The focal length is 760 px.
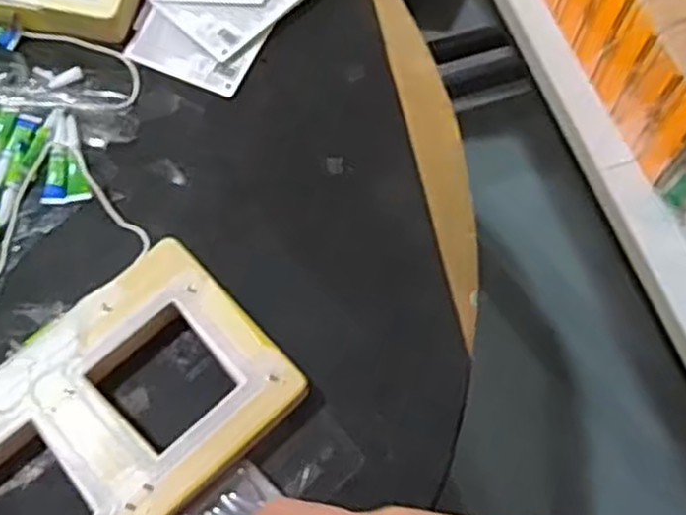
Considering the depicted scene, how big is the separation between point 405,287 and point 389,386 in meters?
0.088

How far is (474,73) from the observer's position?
1.442 m

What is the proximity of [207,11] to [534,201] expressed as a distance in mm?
1052

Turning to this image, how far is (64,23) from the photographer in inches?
27.41

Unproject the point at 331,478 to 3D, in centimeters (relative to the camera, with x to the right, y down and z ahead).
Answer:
(-1.0, 17.1, 58.1)

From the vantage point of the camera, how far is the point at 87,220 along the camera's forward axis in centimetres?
64.3

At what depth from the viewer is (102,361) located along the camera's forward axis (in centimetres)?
57.4

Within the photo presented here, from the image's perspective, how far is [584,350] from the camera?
62.18 inches

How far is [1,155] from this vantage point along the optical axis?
25.73 inches

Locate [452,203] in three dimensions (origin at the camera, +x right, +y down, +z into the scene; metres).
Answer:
(0.096, -0.047, 0.681)

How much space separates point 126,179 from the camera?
0.662 metres

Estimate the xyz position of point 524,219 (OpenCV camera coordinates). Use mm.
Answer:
(383, -80, 1638)

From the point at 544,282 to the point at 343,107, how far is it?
1.051 meters

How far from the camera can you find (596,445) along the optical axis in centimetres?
155.0

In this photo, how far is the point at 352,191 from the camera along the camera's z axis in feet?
2.211

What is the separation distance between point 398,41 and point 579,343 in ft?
3.372
